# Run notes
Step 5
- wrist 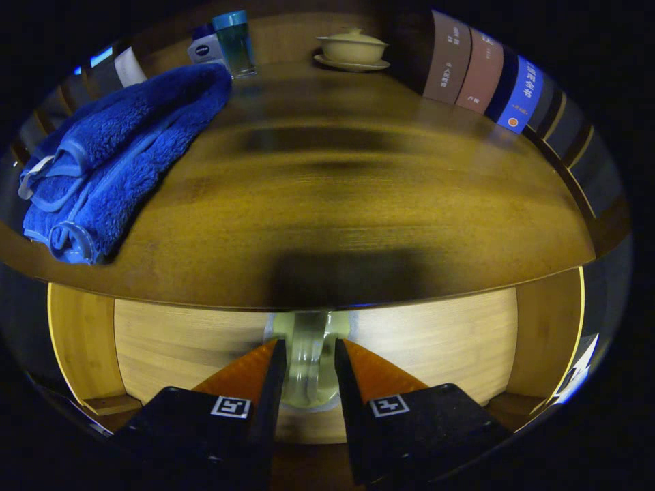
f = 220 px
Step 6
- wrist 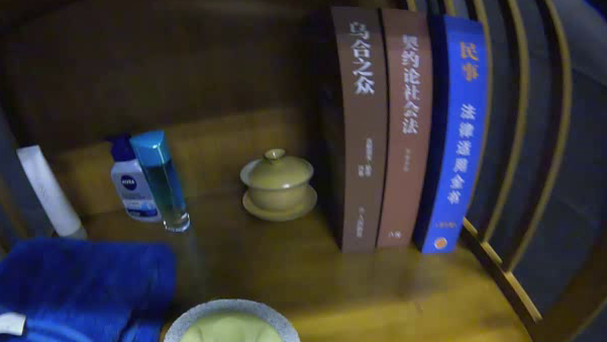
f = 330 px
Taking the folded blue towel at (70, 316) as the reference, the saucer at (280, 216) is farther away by 20 cm.
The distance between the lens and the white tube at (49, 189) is 32 cm.
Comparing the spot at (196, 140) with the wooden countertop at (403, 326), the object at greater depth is the spot at (196, 140).
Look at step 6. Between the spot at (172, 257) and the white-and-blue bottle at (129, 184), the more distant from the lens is the white-and-blue bottle at (129, 184).
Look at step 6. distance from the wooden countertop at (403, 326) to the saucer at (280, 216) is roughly 20 cm
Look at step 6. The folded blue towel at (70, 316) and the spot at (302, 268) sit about 22 cm from each other.
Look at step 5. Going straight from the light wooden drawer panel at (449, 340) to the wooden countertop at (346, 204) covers 19 cm.
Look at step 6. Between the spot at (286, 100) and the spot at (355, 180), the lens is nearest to the spot at (355, 180).
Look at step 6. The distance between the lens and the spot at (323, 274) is 31 cm.
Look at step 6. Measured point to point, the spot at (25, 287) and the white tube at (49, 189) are 16 cm apart.
